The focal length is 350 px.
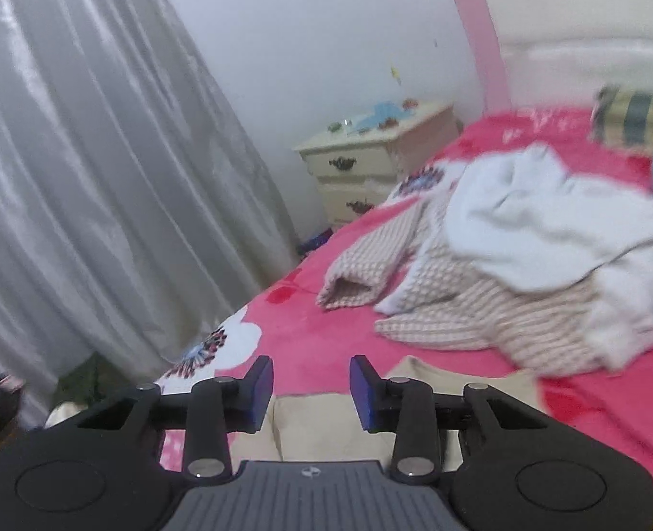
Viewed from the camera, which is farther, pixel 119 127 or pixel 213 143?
pixel 213 143

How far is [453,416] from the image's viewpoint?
0.262ft

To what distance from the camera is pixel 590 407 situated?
24.7 cm

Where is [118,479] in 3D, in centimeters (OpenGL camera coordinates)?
(-3.5, -3.6, -4.6)

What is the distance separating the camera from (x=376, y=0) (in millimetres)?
1023

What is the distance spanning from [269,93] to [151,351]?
113.2 centimetres

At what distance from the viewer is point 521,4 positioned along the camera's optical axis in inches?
27.54

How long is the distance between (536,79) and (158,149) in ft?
4.08

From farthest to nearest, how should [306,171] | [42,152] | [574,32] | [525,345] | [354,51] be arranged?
[306,171] > [354,51] > [42,152] > [574,32] > [525,345]

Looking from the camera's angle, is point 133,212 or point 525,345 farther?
point 133,212

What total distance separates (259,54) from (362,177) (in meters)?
0.64

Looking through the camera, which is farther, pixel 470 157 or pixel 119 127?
pixel 119 127

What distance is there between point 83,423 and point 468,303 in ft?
1.31

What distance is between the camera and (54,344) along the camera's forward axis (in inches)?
42.85

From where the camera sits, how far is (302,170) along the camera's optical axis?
150.5 cm

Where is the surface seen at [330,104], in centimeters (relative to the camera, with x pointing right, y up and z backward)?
(2.0, 63.9, -134.2)

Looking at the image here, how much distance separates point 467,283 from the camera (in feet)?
1.33

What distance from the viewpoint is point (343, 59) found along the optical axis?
4.008ft

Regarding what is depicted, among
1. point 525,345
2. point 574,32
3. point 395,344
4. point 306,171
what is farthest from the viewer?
point 306,171

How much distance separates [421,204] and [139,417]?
62.6 cm

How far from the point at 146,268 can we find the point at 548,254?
126.2cm

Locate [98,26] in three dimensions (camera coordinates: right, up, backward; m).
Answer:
(-0.802, 0.867, -0.886)

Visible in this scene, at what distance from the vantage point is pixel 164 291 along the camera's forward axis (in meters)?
1.28
